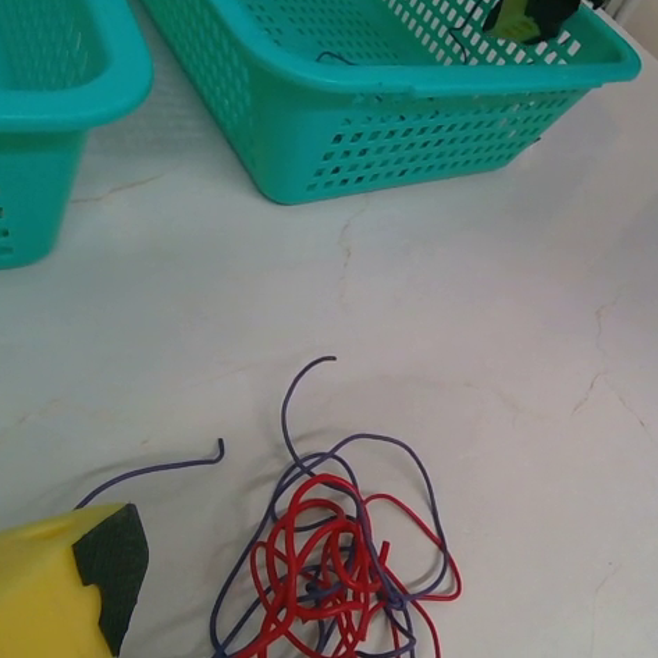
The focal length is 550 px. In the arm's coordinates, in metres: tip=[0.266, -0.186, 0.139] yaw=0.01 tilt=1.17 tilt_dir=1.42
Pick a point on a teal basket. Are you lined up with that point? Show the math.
Teal basket: pixel (53, 63)
Going straight down, the gripper lands at: (298, 637)
Error right in the picture ≈ -0.133 m
Error up in the picture ≈ 0.191 m
Picture right, in the arm's axes = (cos(yaw), sin(yaw)) = (cos(0.01), sin(0.01)) = (1.000, 0.010)
Picture up, in the arm's axes = (-sin(yaw), cos(yaw)) = (-0.010, 1.000)
Move = error right × picture right + error up × picture up = -0.133 × (1.000, 0.010) + 0.191 × (-0.010, 1.000) = (-0.135, 0.190) m
Target = tip + move = (0.266, -0.186) + (-0.135, 0.190) = (0.131, 0.004) m
Length of the move = √((-0.135)² + 0.190²) = 0.233 m
Lined up (within 0.02 m)? 0.233 ≥ 0.02, so no
